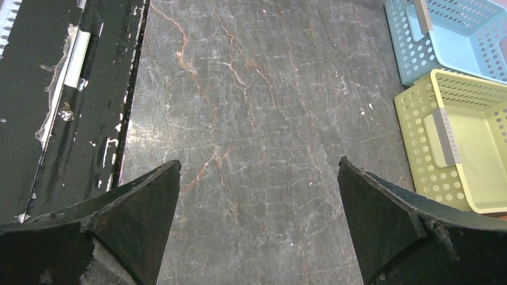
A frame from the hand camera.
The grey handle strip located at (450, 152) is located 334 mm from the end effector's fingertips.
